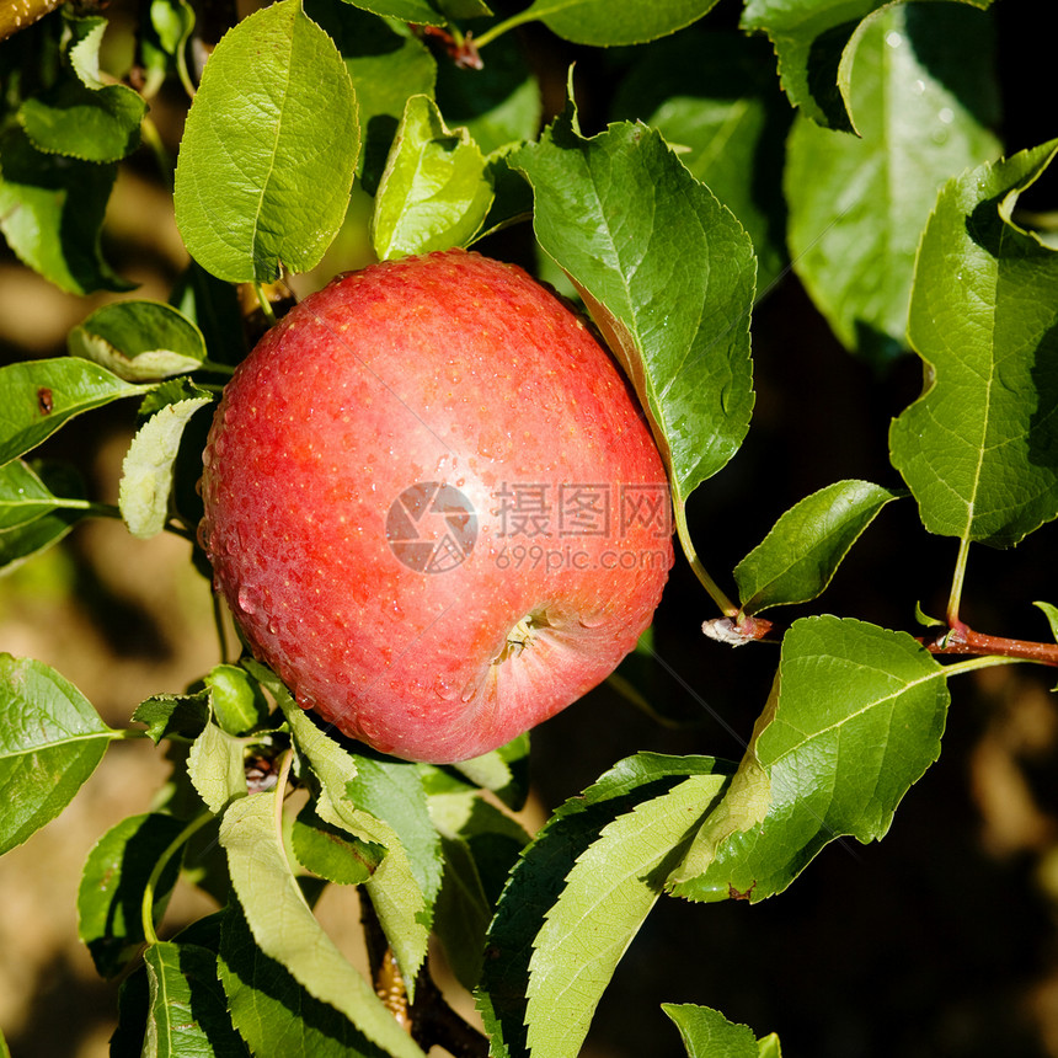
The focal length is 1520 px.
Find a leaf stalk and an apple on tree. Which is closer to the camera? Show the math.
Leaf stalk: at (160, 867), depth ≈ 28.1 cm
Apple on tree: at (437, 505), depth ≈ 22.8 cm
Compare the depths: 22.8 < 28.1
Answer: apple on tree
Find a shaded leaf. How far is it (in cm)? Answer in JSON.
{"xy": [655, 283], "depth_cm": 24.8}
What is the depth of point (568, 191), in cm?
24.6
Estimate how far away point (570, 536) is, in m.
0.24
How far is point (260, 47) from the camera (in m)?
0.23
